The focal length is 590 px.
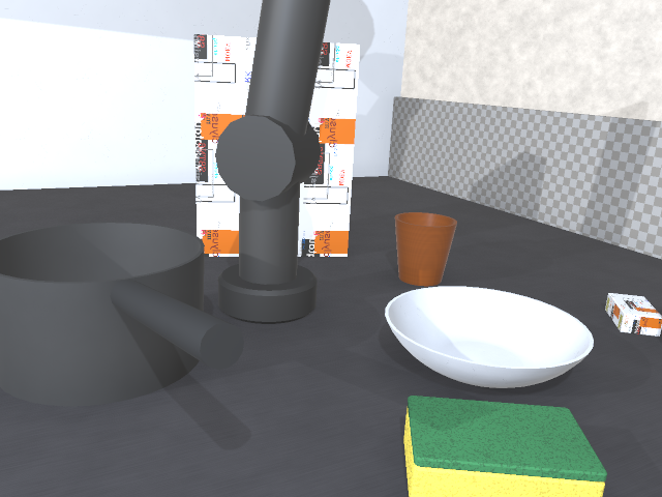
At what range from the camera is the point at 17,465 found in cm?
35.8

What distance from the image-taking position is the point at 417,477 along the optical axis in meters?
0.33

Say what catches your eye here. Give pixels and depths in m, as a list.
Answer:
- box [633, 315]: 0.597 m
- cup [423, 246]: 0.690 m
- sponge [497, 450]: 0.339 m
- bowl [487, 335]: 0.564 m

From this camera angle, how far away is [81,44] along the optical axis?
43.58 inches

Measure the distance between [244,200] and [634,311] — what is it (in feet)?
1.36

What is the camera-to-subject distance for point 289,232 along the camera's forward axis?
0.58m

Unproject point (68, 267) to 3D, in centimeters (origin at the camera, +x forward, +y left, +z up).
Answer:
(54.4, 24.3, -1.8)

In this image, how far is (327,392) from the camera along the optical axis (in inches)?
18.07

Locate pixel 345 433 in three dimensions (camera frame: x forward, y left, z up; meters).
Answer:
(0.408, -0.010, -0.128)

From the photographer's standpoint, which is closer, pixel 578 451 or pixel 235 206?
pixel 578 451

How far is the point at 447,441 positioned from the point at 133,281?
0.23m

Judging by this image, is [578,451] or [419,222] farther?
[419,222]

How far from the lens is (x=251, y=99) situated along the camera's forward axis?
21.51 inches

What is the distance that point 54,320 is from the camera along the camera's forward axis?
0.40 meters

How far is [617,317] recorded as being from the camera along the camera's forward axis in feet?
2.03

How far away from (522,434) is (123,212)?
0.80m

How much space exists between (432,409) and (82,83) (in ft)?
3.33
